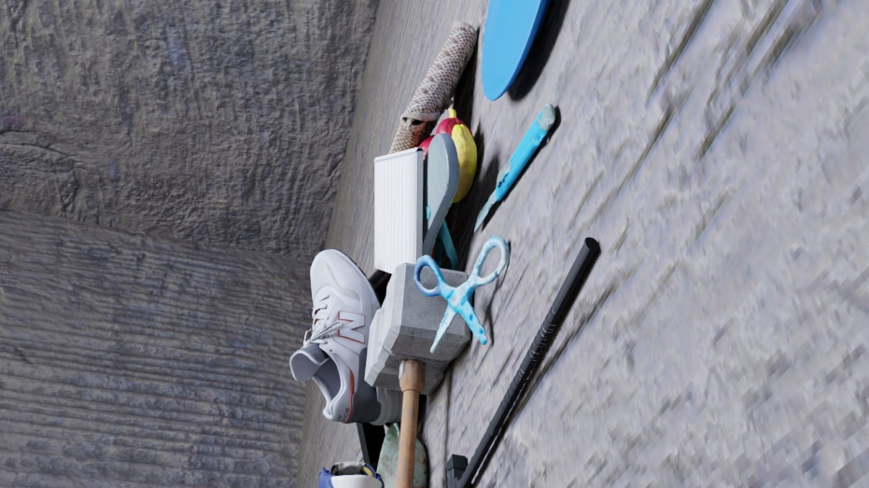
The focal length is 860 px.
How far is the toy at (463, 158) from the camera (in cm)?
100.1
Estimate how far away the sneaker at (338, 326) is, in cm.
103.9
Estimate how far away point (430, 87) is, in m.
1.07
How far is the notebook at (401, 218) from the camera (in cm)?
102.0
